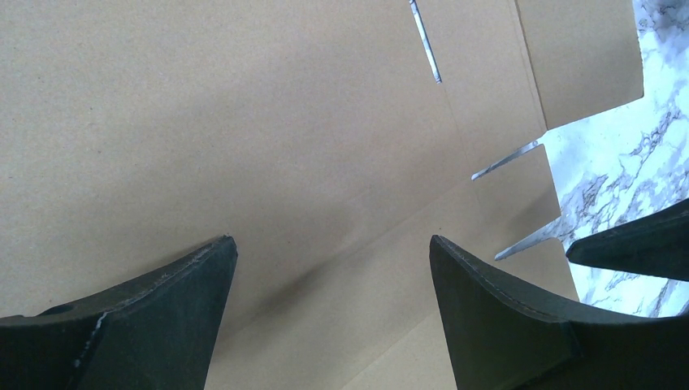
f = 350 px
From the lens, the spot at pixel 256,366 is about sixteen centimetres away.
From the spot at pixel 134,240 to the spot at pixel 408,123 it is fourteen centimetres.
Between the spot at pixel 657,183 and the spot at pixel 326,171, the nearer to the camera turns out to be the spot at pixel 326,171.
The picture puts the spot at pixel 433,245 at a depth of fourteen centimetres.
